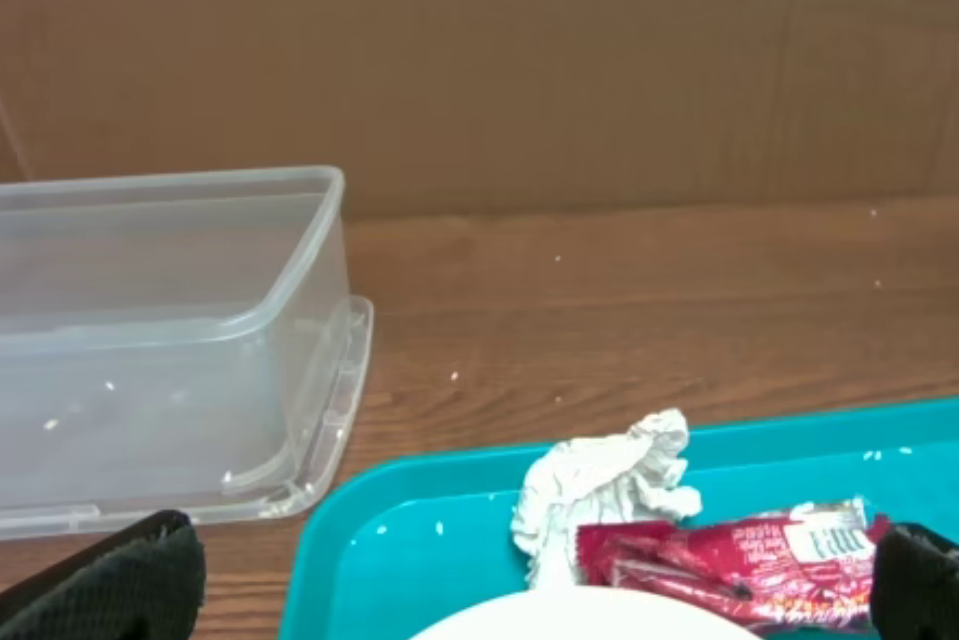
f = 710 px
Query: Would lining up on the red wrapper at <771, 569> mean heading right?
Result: Yes
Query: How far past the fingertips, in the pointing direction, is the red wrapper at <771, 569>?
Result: 12.9 cm
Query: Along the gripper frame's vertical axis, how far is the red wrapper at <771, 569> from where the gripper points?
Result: Down 14.2 cm
